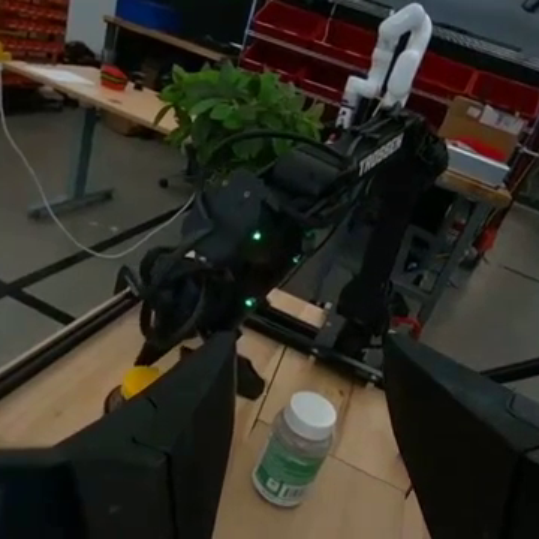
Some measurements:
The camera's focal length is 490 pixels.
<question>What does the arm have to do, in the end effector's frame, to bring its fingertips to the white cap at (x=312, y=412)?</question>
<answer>right 3.0 centimeters / down 23.3 centimeters / forward 30.2 centimeters</answer>
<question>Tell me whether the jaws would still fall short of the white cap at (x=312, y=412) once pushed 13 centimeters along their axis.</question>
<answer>yes</answer>
